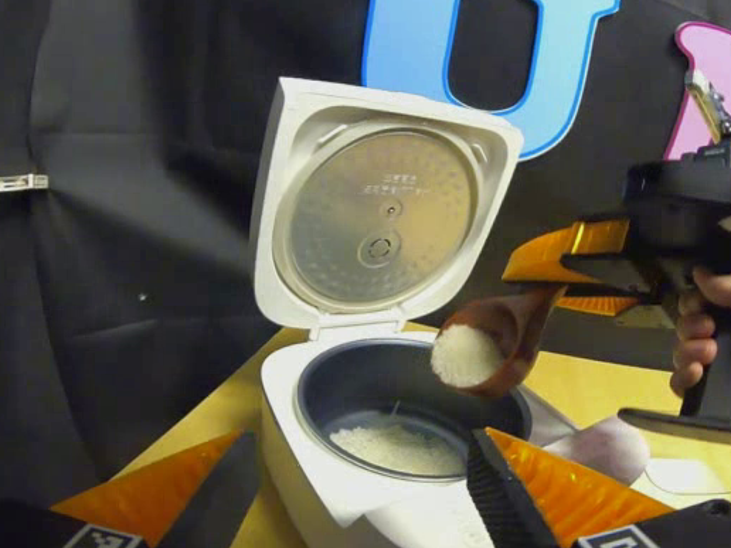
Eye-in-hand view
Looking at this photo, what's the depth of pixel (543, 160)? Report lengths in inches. ~21.6 in
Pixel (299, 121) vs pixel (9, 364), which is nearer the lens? Pixel (299, 121)
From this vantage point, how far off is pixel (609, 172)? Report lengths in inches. ~21.0 in
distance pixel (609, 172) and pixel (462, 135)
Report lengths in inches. ~11.5 in
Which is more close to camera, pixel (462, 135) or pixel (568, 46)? Pixel (462, 135)
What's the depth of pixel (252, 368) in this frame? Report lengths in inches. ~23.5 in
